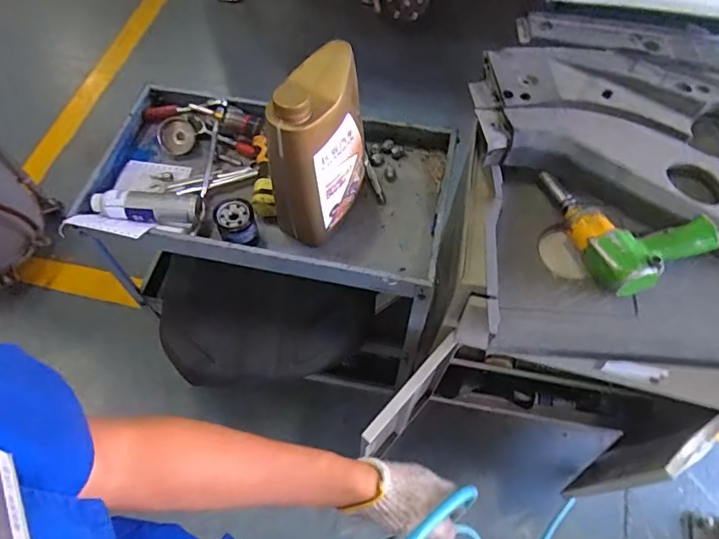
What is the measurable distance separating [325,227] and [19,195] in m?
1.20

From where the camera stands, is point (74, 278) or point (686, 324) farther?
point (74, 278)

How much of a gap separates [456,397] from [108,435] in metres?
1.11

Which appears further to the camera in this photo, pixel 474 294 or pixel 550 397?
pixel 550 397

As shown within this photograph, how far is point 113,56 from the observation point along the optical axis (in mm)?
2292

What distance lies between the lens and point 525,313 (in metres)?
0.80

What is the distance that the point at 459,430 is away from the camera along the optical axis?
156.2 cm

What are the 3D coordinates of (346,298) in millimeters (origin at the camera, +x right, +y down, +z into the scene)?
(-28, 62, 1080)

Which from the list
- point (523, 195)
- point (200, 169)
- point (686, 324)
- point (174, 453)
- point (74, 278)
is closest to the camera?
point (174, 453)

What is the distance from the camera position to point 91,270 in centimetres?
171.7

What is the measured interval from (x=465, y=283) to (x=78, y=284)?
1.42m

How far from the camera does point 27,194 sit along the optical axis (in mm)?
1612

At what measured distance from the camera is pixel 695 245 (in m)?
0.77

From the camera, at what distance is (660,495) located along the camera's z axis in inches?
55.98

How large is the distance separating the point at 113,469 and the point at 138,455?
21 mm

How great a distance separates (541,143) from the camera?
2.784 feet

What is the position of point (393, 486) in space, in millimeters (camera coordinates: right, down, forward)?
(33, 210, 492)

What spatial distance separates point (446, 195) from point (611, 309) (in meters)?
0.36

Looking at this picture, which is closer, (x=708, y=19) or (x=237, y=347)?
(x=237, y=347)

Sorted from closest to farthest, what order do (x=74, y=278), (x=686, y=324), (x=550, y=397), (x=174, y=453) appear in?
1. (x=174, y=453)
2. (x=686, y=324)
3. (x=550, y=397)
4. (x=74, y=278)

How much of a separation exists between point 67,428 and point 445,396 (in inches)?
45.25

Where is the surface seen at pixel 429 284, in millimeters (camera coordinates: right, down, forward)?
(116, 24, 848)

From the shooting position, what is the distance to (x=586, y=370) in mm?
894
